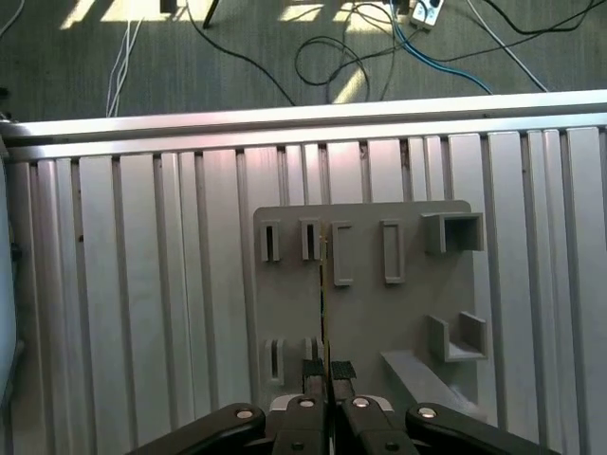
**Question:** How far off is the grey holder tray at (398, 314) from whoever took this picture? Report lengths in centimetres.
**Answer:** 35.4 centimetres

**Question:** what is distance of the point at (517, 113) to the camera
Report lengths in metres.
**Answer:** 0.368 metres

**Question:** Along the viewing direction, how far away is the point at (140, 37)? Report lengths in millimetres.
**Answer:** 1202 millimetres

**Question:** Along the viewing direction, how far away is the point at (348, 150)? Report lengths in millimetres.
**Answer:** 362 millimetres

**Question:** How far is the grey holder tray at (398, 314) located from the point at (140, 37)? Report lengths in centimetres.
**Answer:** 126.3 centimetres

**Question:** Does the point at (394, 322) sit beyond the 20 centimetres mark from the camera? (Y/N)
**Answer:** Y

